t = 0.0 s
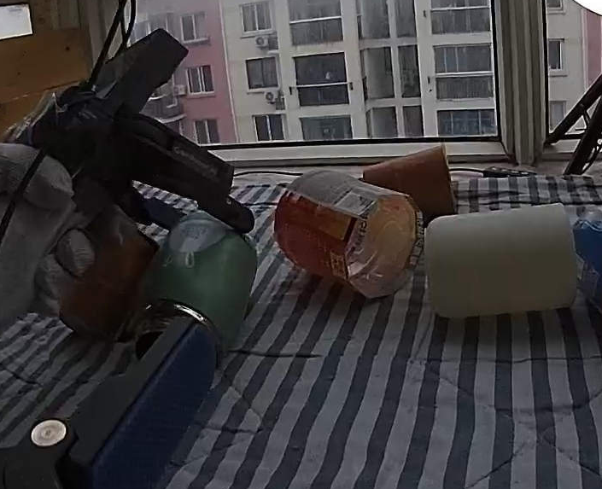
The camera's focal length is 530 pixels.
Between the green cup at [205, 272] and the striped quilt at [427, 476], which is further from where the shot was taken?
green cup
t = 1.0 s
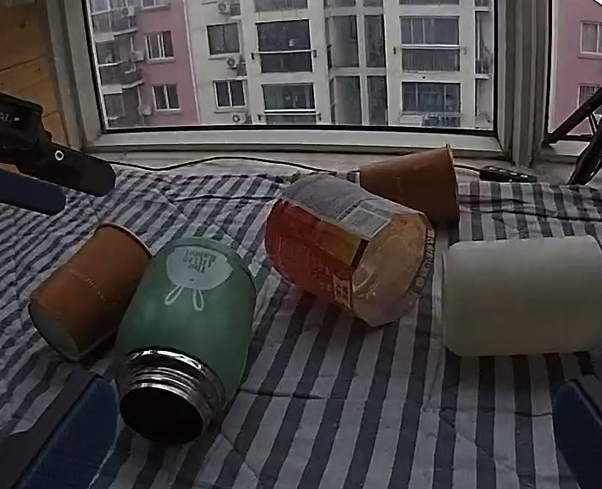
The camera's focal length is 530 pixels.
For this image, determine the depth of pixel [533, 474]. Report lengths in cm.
23.1
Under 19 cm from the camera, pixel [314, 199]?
no
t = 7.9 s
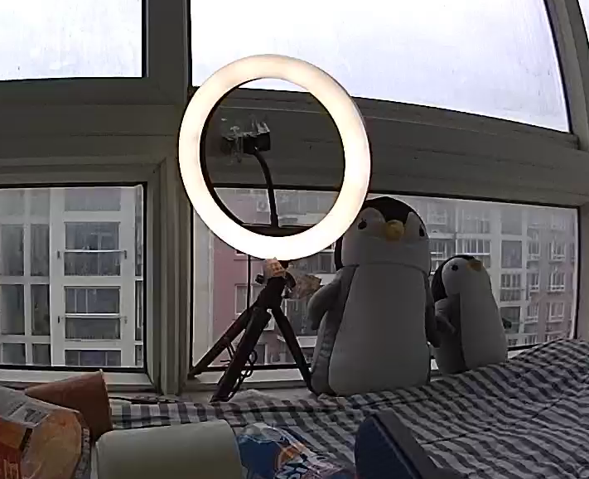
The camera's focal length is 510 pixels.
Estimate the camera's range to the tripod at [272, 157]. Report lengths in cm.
72.7
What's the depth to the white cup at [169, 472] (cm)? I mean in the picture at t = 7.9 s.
31.7
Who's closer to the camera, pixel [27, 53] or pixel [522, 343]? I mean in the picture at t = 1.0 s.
pixel [522, 343]
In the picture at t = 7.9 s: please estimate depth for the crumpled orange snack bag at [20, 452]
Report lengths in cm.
29.4
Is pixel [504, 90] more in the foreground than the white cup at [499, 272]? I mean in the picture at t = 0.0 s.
no
